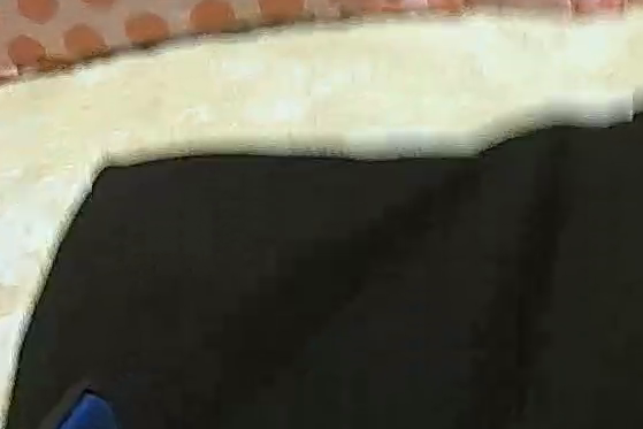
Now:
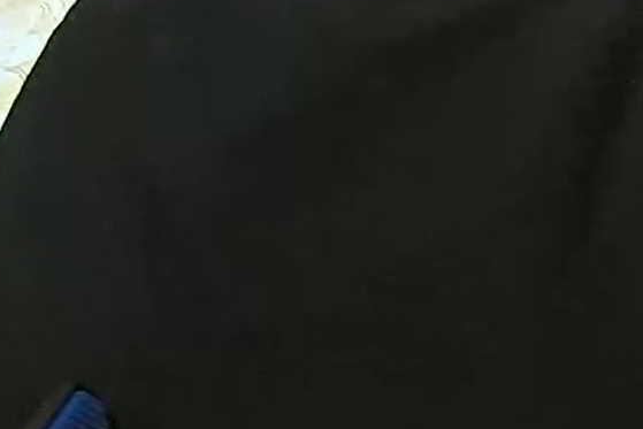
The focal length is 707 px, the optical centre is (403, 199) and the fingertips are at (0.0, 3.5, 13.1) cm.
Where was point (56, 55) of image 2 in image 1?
[69, 248]
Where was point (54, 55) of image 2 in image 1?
[67, 248]
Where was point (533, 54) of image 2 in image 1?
[476, 230]
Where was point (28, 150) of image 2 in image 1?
[52, 338]
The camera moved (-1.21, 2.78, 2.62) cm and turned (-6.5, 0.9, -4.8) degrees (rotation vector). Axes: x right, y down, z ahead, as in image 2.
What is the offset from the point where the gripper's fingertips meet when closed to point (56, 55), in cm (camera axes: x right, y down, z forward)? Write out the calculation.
In image 1: (69, 248)
Lens distortion: too large to triangulate
Depth: about 16.7 cm
Right of the camera: about -9.1 cm
Down from the camera: about -3.8 cm
Offset = (right, down, depth) - fingertips = (-9.1, -3.8, 16.7) - (0.0, 3.5, 13.1) = (-9.1, -7.3, 3.6) cm
Is that point where the fingertips would close? no
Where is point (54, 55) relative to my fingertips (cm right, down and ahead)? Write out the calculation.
In image 1: (67, 248)
Lens distortion: too large to triangulate
Depth: about 16.7 cm
Right of the camera: about -9.2 cm
Down from the camera: about -3.8 cm
Offset = (right, down, depth) - fingertips = (-9.2, -3.8, 16.7) - (0.0, 3.5, 13.1) = (-9.2, -7.3, 3.6) cm
Is that point where the fingertips would close? no
